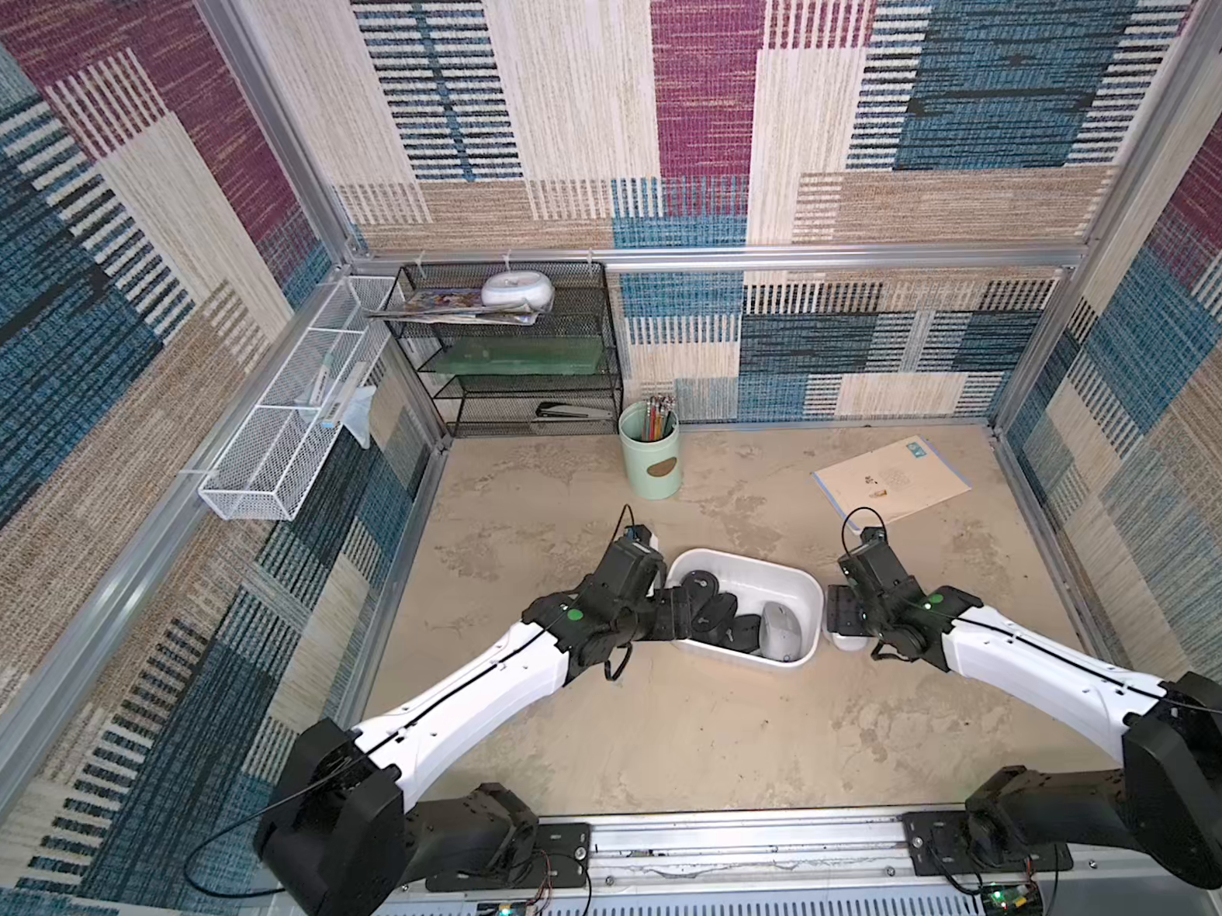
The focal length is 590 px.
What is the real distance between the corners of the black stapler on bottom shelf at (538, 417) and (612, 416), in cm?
14.2
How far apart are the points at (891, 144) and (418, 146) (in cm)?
66.8
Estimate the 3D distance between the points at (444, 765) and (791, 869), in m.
0.497
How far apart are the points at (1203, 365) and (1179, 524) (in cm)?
21.6
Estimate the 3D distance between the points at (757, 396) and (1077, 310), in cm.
58.2
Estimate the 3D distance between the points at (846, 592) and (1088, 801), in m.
0.340
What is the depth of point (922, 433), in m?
1.218
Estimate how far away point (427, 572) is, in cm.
102.5
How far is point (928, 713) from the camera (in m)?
0.860
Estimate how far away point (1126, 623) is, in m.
0.926
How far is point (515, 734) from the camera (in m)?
0.848
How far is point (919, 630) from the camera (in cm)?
61.8
